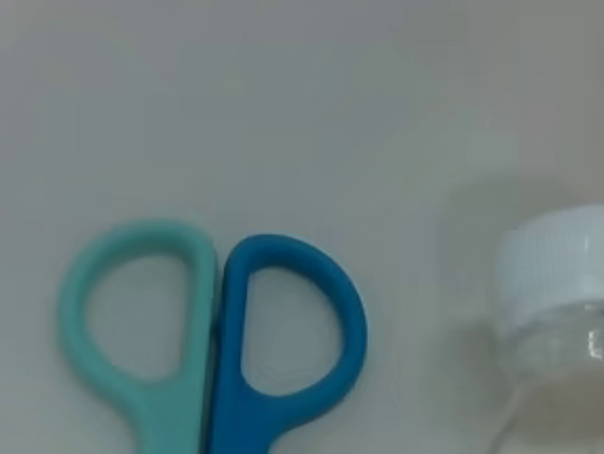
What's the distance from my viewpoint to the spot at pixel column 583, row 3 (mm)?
That's 273 millimetres.
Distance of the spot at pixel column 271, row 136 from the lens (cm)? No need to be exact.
25 centimetres or so.
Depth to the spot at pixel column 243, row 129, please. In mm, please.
246 millimetres.
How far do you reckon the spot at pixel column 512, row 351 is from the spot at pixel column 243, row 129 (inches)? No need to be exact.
~3 inches
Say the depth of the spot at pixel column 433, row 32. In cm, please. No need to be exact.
Roughly 26 centimetres.
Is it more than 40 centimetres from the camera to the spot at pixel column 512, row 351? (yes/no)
No.
